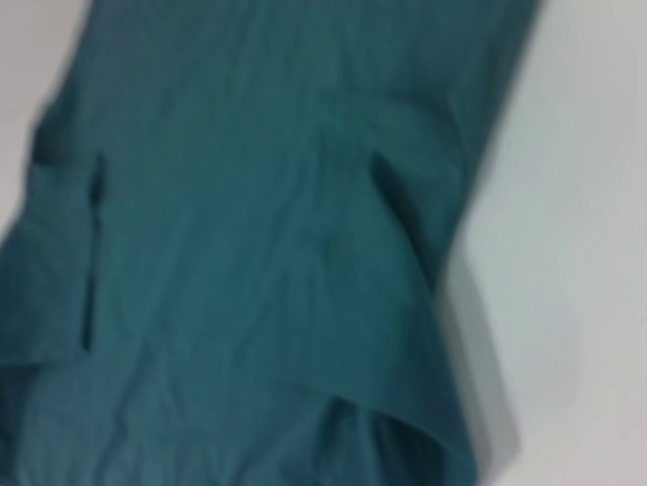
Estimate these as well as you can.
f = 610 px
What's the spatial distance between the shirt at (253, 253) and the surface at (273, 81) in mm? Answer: ~132 mm
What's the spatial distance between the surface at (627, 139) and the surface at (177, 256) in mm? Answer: ~300 mm
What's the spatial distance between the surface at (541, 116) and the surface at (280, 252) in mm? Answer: ~167 mm
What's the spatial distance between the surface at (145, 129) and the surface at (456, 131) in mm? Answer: ~310 mm
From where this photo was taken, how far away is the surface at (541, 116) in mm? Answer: ~300 mm
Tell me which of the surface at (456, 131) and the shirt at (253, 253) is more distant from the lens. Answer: the shirt at (253, 253)
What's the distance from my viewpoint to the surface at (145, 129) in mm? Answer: ~531 mm
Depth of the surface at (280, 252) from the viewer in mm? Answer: ~376 mm
